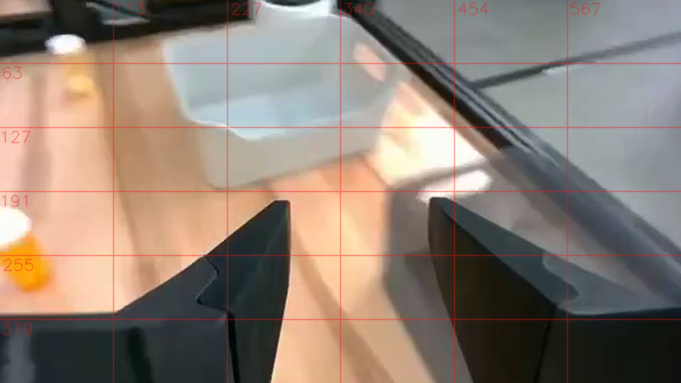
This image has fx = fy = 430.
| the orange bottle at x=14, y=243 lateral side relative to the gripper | Left |
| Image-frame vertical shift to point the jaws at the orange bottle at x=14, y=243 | Down |
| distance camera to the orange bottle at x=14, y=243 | 26 cm |
